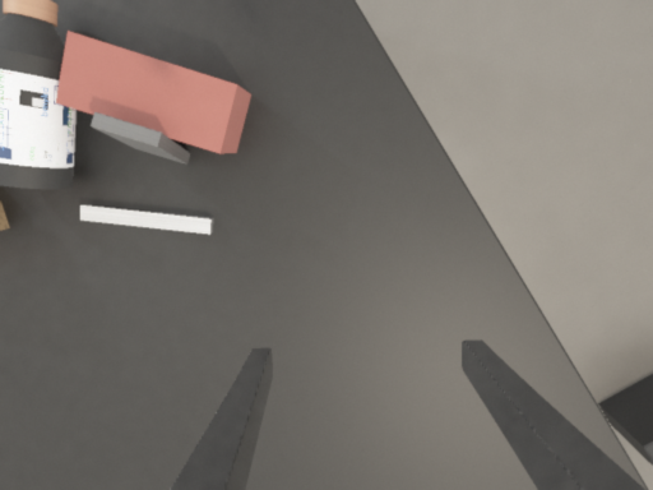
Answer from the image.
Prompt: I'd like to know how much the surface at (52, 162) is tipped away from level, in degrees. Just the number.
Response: 64

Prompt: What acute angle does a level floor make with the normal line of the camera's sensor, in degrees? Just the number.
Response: 78

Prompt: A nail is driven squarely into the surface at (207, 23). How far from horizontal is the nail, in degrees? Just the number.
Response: 90

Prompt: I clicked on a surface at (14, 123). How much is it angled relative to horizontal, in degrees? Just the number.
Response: 18

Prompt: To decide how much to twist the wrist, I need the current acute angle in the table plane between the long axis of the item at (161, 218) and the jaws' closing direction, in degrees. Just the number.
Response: 9

